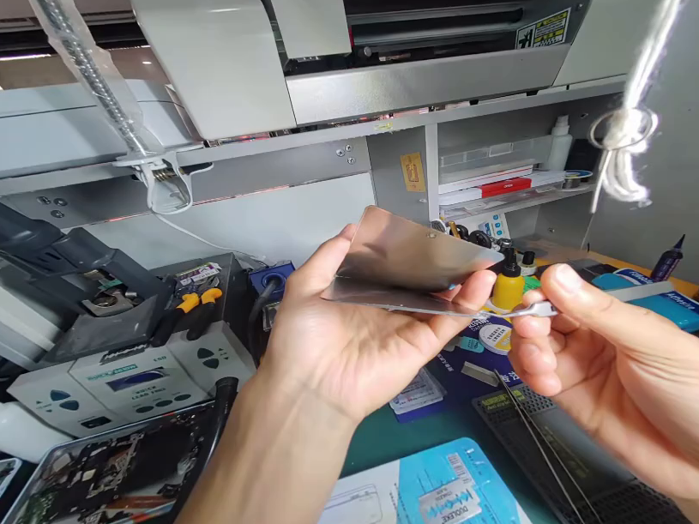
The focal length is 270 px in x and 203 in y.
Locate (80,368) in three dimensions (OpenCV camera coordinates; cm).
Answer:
(-25.6, 13.4, 27.2)

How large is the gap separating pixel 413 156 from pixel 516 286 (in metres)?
0.270

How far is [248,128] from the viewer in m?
0.236

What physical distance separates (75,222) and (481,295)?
0.549 m

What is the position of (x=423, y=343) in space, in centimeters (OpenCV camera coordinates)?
(4.0, 5.9, 15.6)

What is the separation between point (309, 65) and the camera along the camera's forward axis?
0.250 metres

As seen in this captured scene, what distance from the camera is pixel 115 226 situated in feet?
1.524

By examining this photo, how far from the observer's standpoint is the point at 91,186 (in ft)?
1.241

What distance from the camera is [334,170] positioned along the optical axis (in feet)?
1.518

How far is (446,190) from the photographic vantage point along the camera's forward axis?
0.352 metres

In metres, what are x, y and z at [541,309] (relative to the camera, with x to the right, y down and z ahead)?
(0.088, 0.029, 0.130)

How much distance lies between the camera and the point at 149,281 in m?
0.334

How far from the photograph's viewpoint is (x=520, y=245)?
558 mm

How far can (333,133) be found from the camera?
0.869ft
